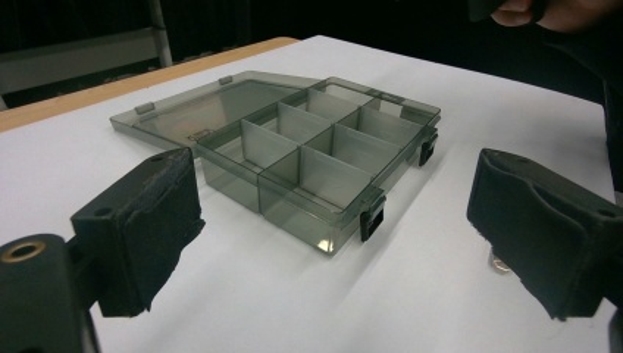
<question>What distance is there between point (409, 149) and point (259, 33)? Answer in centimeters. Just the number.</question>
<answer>158.0</answer>
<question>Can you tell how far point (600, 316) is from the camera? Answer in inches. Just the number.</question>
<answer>7.4</answer>
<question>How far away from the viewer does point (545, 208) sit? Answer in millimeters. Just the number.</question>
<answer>71</answer>
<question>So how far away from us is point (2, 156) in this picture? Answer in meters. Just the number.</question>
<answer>0.278</answer>
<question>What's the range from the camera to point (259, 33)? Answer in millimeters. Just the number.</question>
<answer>1627</answer>
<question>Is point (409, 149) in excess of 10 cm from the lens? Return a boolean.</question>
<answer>true</answer>
